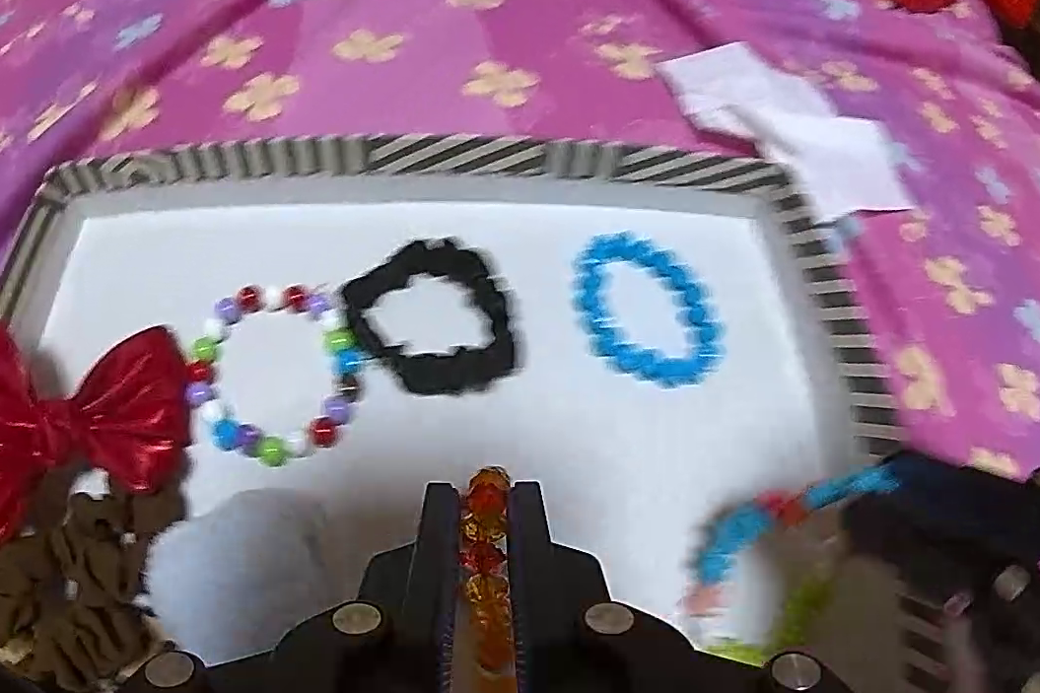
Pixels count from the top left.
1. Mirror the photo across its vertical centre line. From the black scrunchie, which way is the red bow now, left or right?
right
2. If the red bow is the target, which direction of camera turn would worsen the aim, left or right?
right
